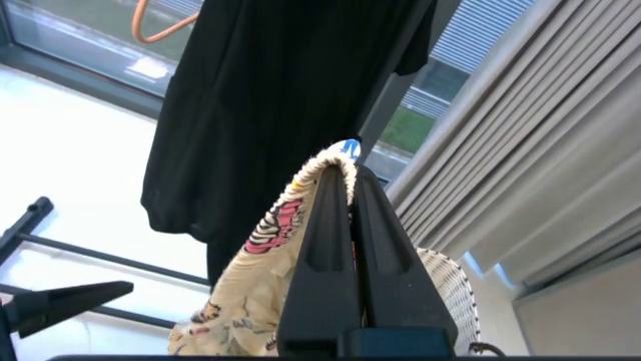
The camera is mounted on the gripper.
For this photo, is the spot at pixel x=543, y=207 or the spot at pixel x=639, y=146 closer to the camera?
the spot at pixel x=639, y=146
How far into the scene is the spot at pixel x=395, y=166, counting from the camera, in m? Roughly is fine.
about 1.38 m
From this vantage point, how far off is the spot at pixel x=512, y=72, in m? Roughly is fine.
about 0.92 m
